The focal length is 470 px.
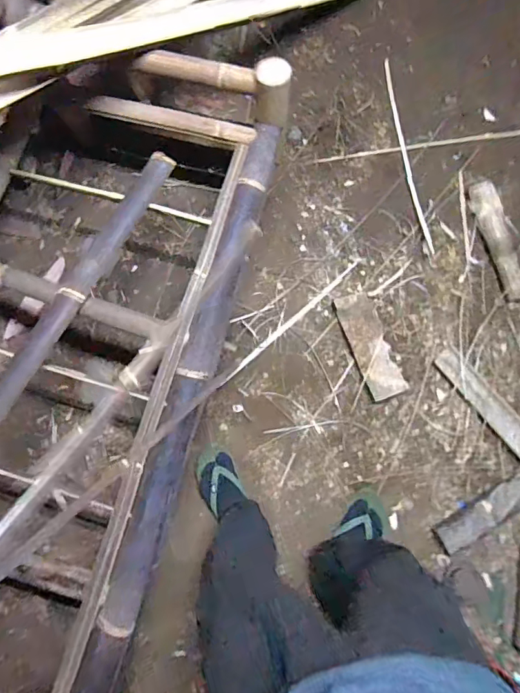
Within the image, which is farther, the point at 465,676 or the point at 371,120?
the point at 371,120

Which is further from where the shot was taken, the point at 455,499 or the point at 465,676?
the point at 455,499

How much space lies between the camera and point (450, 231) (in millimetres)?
1395

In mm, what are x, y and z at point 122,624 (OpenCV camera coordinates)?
(-258, 494, 977)

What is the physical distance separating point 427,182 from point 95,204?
103.4 centimetres

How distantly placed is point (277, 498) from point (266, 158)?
87.4 cm

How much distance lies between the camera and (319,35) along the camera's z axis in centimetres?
142.3

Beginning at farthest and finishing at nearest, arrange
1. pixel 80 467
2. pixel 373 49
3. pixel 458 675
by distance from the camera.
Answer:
pixel 373 49 > pixel 80 467 > pixel 458 675

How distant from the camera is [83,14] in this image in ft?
3.220

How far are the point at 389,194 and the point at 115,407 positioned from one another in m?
1.011

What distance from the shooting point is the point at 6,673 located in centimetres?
127.3

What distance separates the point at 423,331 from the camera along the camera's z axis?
1379mm

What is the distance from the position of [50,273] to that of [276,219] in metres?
0.677

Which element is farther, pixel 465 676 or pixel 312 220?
pixel 312 220

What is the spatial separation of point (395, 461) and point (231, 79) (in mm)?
1044

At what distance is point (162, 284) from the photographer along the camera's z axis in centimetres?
138.4

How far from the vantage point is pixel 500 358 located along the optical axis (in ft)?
4.468

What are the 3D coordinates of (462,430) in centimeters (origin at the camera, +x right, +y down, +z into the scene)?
(52.8, 19.9, 133.9)

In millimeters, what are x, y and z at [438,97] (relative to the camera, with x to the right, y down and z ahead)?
(575, -809, 1421)

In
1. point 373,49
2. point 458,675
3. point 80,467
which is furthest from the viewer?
point 373,49

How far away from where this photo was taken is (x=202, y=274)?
1015mm

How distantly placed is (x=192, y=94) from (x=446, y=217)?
89.3cm

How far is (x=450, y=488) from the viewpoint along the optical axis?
1328 mm
